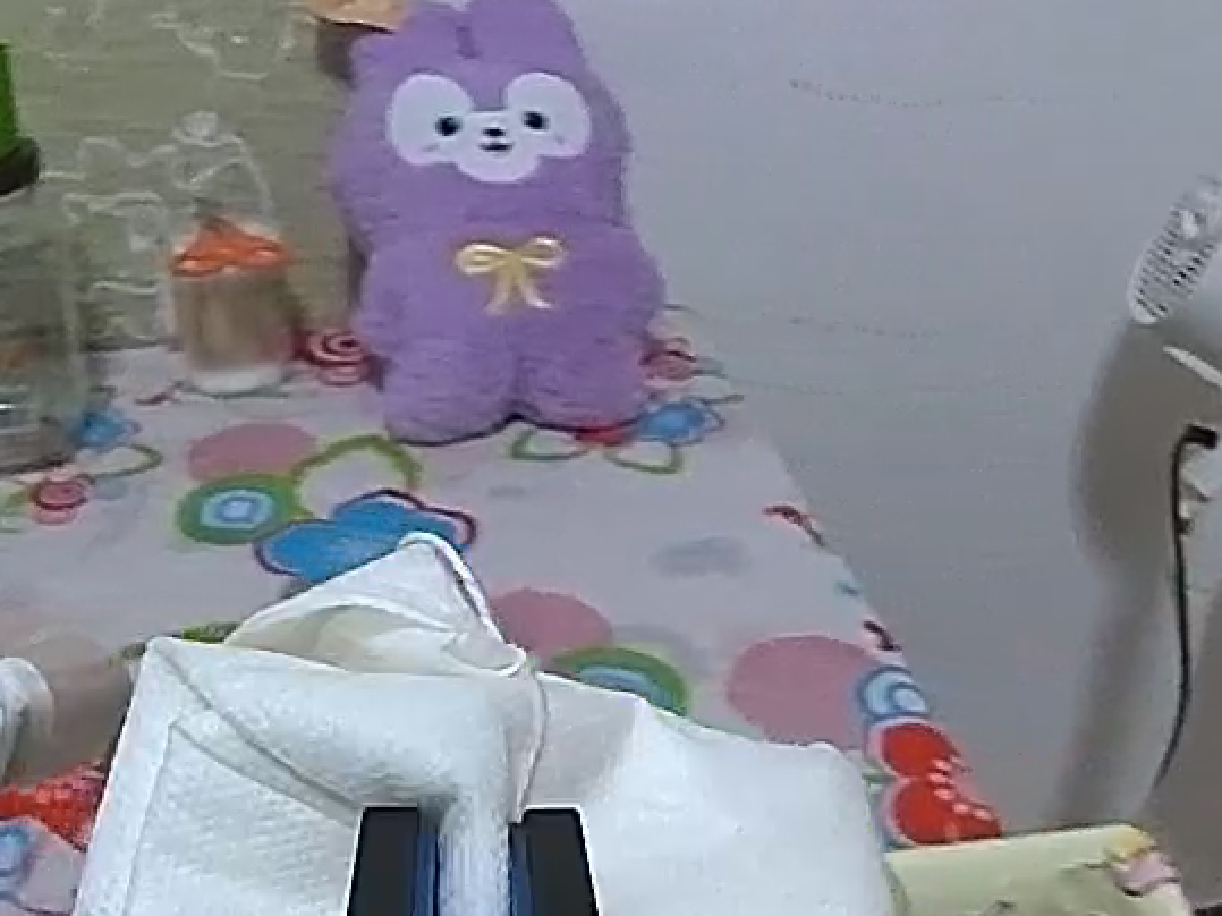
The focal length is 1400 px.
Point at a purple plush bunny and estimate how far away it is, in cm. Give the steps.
Pixel: (502, 221)
Opposite edges: (354, 240), (630, 196)
Size in the image = √((630 − 354)² + (240 − 196)²) = 279 px
Physical size ≈ 12.8 cm
Distance from the camera = focal length × physical size / size in the image = 1400 × 12.8 / 279 = 64.2 cm
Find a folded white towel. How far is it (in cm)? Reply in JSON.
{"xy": [293, 833], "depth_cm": 12.5}
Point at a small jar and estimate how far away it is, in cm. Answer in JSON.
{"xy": [230, 300], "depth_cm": 64.9}
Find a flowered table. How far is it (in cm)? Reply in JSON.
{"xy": [656, 538], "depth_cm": 54.1}
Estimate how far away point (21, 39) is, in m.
0.658
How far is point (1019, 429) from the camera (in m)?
0.830
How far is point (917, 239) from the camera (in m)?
0.763
